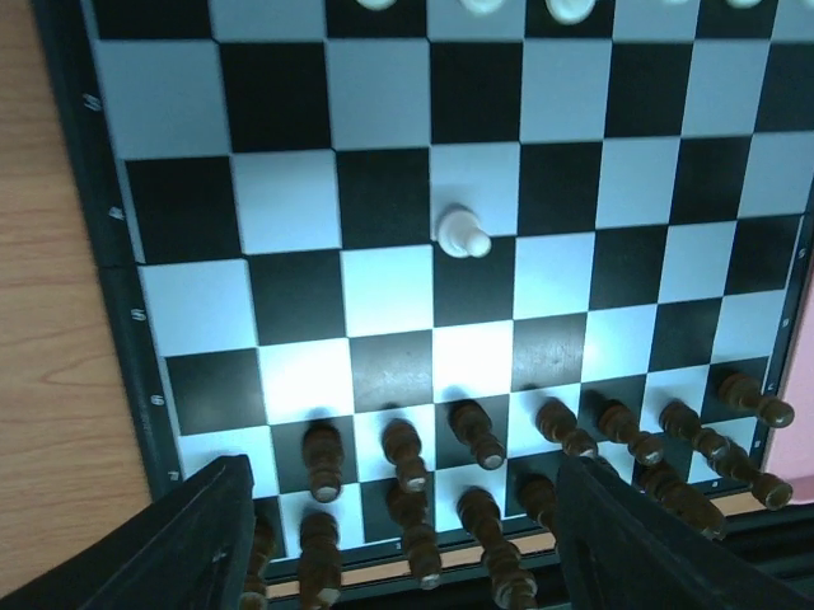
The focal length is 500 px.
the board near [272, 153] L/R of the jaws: left
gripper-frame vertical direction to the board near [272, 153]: up
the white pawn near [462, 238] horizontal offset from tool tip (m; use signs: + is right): 0.02
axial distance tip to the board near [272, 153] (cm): 9
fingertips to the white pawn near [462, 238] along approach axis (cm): 8
